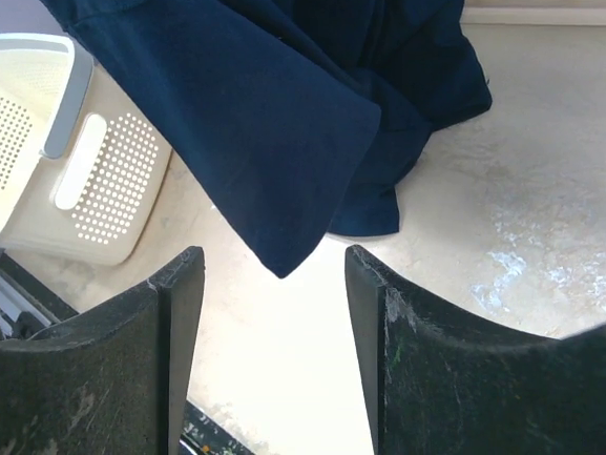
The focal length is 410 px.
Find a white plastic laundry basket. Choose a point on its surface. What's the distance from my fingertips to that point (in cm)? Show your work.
Where the fingertips would meet: at (273, 252), depth ≈ 15.0 cm
White plastic laundry basket: at (54, 165), depth ≈ 44.7 cm
Ahead = object depth - fingertip depth = 44.7 - 15.0 = 29.7 cm
Right of the fingertips ≈ -24.3 cm
Down from the fingertips ≈ -6.3 cm
Straight-line distance = √(ahead² + right² + down²) = √(29.7² + (-24.3)² + (-6.3)²) = 38.9 cm
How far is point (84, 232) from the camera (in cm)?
51.0
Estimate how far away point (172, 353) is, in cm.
10.3
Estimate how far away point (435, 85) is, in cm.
39.9
